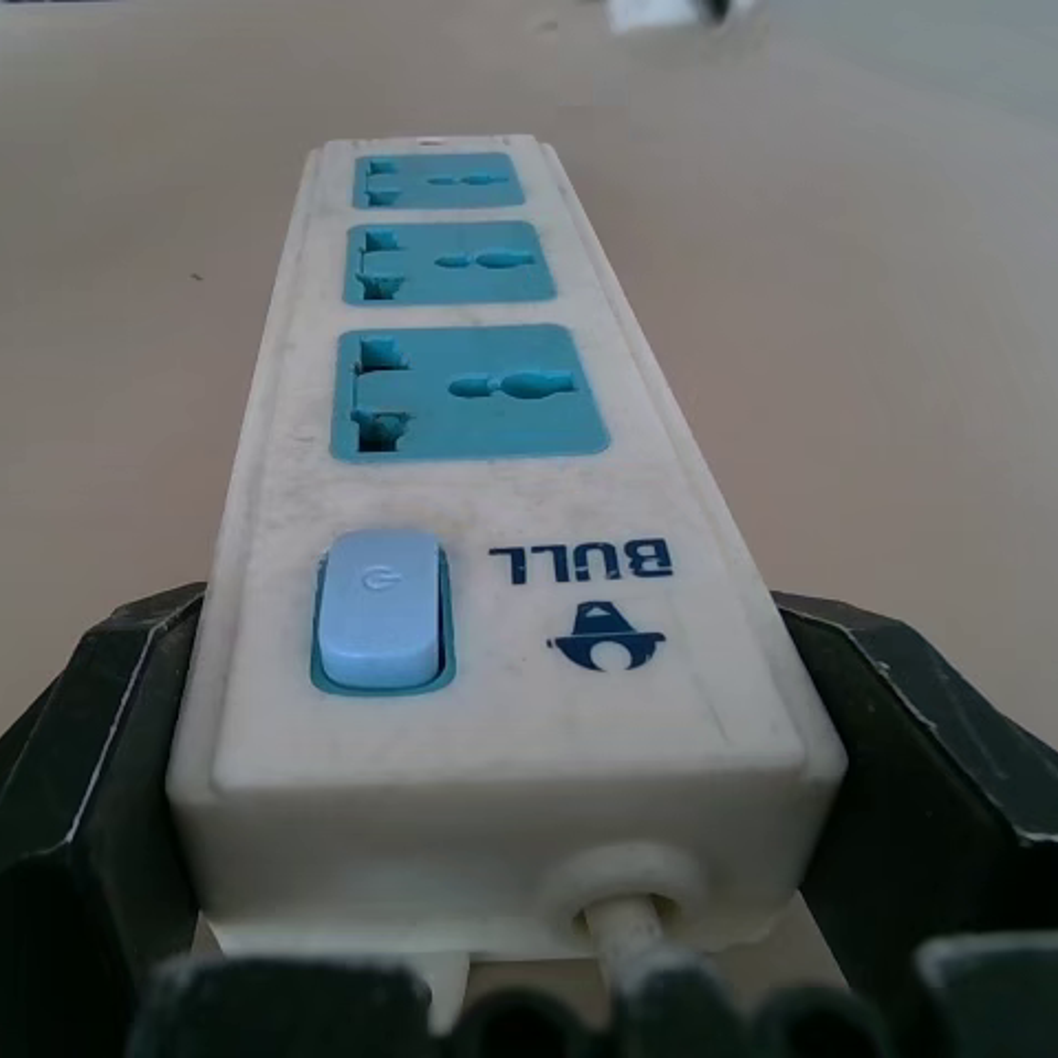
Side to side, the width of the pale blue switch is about 0.011 metres.
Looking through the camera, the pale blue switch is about 0.076 metres away.
